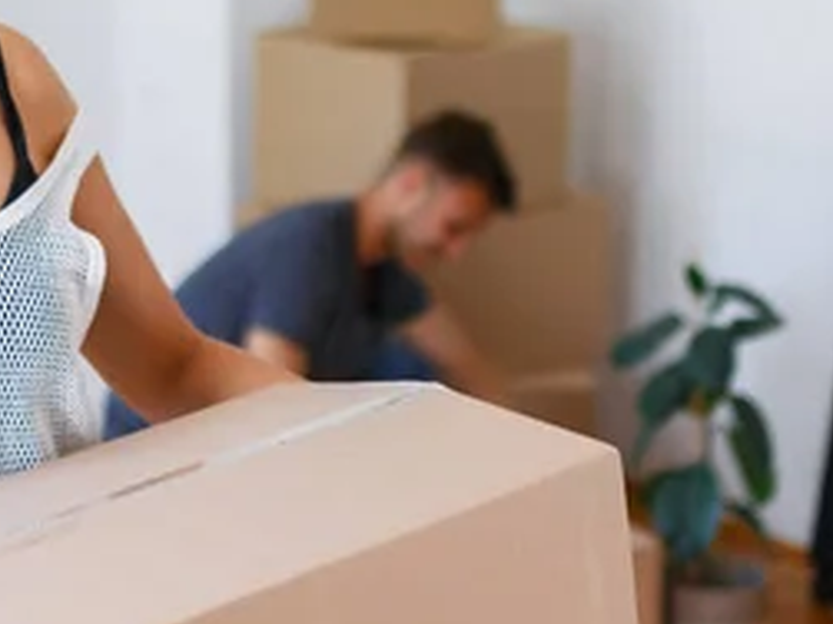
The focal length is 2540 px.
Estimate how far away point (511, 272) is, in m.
4.164
